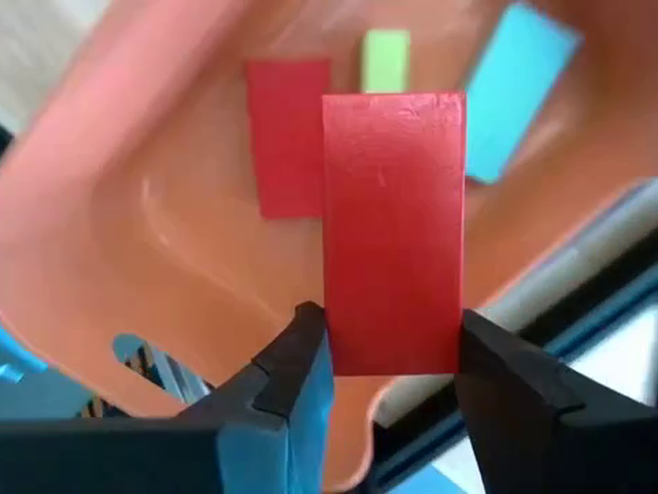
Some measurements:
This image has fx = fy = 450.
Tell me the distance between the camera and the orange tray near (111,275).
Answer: 6.8 in
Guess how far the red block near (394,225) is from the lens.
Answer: 3.6 in
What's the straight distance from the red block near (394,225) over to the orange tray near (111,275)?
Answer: 4.9 in
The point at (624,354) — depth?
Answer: 9.2 in
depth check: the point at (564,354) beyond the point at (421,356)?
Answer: Yes
